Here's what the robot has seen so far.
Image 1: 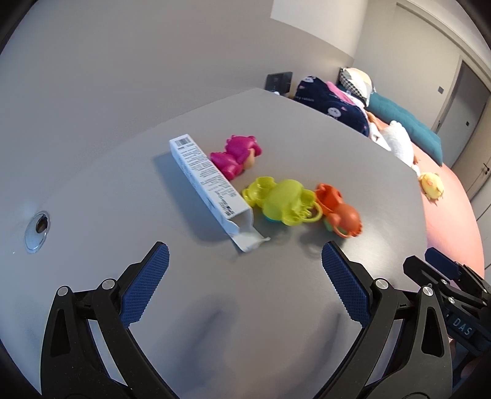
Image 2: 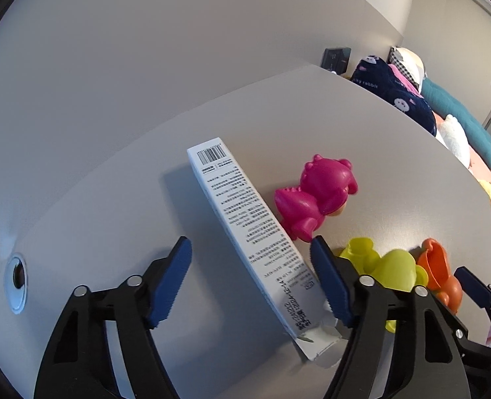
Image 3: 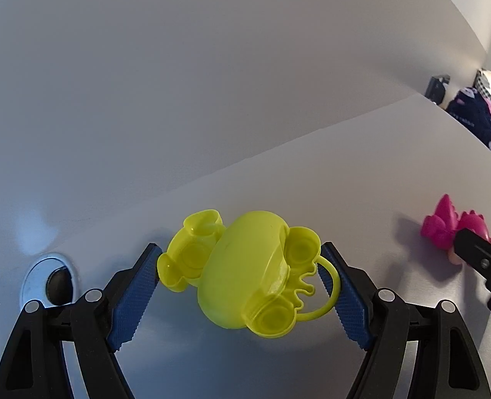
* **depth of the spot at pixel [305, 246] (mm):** 99
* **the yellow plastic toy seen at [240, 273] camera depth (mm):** 85
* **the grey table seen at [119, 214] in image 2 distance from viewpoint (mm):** 138
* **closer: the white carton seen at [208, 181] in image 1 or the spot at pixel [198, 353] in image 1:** spot at pixel [198, 353] in image 1
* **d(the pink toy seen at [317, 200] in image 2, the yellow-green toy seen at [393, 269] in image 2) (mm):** 67
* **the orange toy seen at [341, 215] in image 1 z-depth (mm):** 176
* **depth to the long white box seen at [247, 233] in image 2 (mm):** 109
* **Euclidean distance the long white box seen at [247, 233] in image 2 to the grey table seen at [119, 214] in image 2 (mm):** 105
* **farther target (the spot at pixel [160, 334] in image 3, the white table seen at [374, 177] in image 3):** white table seen at [374, 177] in image 3
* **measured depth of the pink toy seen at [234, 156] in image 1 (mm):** 214
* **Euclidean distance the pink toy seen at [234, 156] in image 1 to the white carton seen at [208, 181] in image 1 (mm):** 50
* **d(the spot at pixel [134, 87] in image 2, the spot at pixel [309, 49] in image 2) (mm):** 330
